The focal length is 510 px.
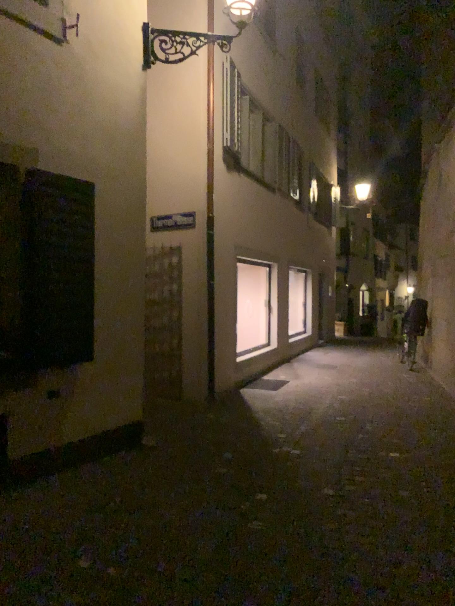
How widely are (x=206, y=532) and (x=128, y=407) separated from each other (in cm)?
190

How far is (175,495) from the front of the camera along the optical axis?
12.4 ft

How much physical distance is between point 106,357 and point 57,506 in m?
1.47

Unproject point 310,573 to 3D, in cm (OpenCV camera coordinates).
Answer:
(46, 152, 279)

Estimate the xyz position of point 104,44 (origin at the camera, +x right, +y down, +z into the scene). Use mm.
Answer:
(-1103, -2271, 4586)

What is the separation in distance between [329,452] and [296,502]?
120 centimetres

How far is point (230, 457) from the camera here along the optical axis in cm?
461

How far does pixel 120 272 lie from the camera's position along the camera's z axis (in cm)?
480

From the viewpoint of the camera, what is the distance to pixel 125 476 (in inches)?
161

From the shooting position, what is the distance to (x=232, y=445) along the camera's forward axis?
4918mm

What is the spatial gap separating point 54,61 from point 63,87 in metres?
0.20

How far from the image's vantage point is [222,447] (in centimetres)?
483

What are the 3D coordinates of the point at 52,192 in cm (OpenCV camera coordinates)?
(-135, -81, 392)

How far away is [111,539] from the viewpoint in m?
3.12

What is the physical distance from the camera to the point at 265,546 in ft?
10.1

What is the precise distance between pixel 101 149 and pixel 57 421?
2.39 metres

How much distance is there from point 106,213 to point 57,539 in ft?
8.93

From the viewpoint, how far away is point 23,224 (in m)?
3.88
